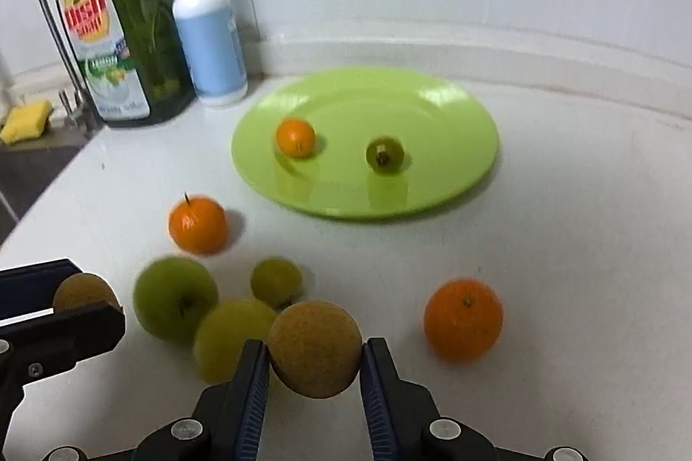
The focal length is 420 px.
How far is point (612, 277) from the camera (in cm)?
22.6
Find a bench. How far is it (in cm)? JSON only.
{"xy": [613, 315], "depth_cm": 20.8}
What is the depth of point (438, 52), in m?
0.409
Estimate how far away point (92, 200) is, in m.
0.352
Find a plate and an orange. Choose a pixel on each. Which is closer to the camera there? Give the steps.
Plate: at (444, 152), depth ≈ 32.0 cm
Orange: at (462, 319), depth ≈ 19.0 cm
Compare the depths: 19.0 < 32.0
Answer: orange
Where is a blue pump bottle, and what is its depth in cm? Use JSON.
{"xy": [210, 44], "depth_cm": 37.8}
